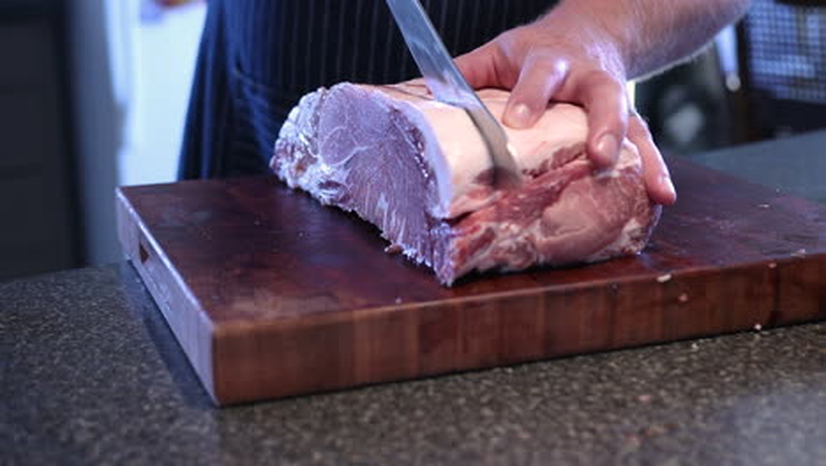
Question: What's the distance to the large meat cut from the camera position?
Answer: Estimated at 116.7 cm.

Question: The large meat cut — how long is it?
Answer: Estimated 26.0 cm.

